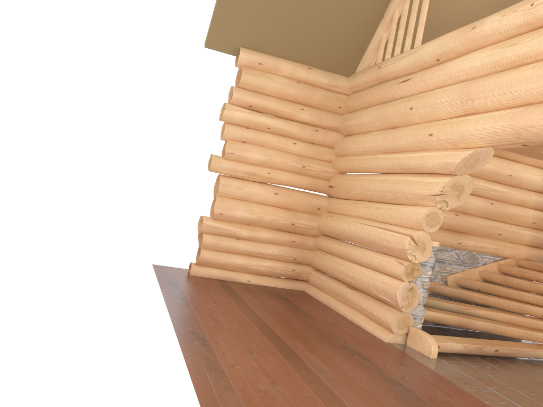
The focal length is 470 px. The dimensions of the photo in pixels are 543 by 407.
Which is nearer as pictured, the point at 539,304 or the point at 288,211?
the point at 539,304

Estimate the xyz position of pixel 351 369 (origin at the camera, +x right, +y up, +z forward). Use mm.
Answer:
(875, -1805, 5121)

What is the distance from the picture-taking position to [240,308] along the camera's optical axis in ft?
22.8

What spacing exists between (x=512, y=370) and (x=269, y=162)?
5242 mm

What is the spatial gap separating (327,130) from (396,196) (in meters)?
2.68

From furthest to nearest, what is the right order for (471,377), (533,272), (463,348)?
(533,272) → (463,348) → (471,377)

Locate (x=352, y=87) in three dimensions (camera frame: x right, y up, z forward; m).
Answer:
(1.61, 2.31, 9.34)

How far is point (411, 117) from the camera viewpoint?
7.14 meters

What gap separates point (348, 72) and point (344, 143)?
1.52 meters

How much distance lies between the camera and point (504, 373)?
6.12 metres

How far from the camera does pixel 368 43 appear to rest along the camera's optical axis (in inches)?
356

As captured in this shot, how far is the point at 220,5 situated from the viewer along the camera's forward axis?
27.1 ft

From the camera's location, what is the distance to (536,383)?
591 centimetres

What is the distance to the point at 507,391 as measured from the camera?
538 centimetres

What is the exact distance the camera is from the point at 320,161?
943 centimetres

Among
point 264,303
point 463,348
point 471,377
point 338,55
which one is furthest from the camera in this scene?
point 338,55

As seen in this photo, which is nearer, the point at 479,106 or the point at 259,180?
the point at 479,106

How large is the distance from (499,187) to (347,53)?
3774 millimetres

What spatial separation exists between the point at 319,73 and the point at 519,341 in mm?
6192

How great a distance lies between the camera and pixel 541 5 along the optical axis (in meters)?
5.11

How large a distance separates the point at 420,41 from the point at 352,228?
324 cm

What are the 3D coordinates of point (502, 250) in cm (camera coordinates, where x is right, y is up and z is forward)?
(422, -87, 857)

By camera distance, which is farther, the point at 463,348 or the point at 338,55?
the point at 338,55
